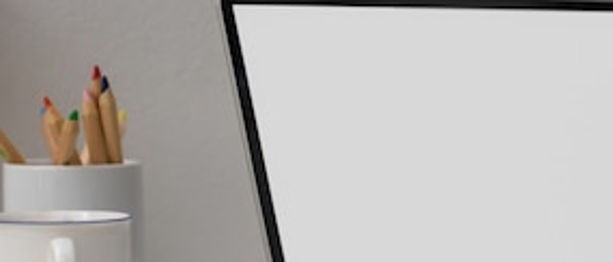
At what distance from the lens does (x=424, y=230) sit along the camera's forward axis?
103 centimetres

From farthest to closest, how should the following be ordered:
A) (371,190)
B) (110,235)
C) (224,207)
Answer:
(224,207) > (371,190) > (110,235)

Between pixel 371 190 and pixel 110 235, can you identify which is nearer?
pixel 110 235

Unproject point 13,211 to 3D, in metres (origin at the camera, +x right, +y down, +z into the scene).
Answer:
(-0.19, 0.05, 1.02)

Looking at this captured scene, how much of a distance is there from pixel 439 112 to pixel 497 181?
7 centimetres

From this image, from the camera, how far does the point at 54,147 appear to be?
1052 millimetres

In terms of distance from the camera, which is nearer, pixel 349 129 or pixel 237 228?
pixel 349 129

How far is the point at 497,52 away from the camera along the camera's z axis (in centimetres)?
112

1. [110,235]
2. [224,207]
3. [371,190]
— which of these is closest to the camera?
[110,235]

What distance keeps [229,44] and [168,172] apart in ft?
0.78

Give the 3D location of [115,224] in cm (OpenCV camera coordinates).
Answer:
(-11, 5, 88)

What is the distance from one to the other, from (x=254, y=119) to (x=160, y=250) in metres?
0.26

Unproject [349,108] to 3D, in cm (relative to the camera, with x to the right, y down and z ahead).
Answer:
(3, -2, 105)

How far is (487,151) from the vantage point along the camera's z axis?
1084 millimetres

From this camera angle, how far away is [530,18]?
45.0 inches

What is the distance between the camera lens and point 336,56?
1.06m

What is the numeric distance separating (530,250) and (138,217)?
28 cm

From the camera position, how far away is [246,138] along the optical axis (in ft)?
3.28

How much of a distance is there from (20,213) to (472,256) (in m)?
0.31

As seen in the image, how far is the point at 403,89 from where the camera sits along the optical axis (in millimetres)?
1073

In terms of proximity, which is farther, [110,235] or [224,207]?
[224,207]

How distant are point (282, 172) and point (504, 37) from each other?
227 millimetres

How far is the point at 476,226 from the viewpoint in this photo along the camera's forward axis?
1.05 metres
